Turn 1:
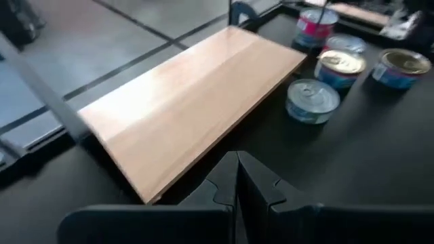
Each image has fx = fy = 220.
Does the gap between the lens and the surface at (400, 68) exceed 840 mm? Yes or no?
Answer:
no
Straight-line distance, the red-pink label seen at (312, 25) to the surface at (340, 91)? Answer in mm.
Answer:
181
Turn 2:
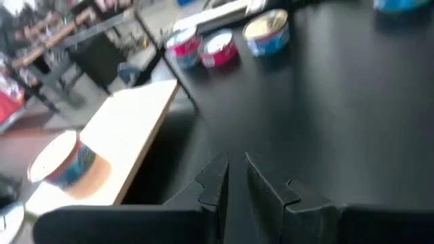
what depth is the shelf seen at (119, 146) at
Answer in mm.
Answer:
356
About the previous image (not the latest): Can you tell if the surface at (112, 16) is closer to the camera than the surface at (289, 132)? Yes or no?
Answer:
no
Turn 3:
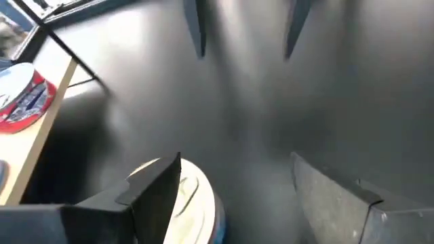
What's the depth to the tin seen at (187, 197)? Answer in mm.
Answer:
149
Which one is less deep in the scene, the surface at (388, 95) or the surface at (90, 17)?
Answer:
surface at (388, 95)
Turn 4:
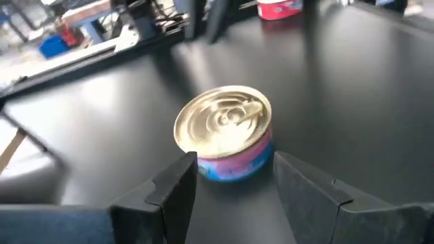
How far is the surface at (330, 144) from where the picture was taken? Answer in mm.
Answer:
192
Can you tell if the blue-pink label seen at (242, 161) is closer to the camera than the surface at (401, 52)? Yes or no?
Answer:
yes
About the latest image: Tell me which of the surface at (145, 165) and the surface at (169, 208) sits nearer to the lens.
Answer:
surface at (169, 208)
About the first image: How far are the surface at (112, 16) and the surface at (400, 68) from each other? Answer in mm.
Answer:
2961
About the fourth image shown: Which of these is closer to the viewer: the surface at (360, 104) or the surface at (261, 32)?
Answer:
surface at (360, 104)
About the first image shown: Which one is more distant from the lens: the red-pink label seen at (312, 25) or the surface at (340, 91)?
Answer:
red-pink label seen at (312, 25)
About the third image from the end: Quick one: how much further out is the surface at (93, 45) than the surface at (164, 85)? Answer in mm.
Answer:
2880
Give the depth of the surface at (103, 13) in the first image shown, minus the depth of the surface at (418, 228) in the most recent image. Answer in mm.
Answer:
2619
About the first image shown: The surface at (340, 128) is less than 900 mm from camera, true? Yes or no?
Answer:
yes
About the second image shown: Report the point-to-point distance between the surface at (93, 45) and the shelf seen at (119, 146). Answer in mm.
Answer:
3651
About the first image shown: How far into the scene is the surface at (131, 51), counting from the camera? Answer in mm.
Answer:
2120
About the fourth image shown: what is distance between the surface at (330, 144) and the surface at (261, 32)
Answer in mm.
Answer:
274
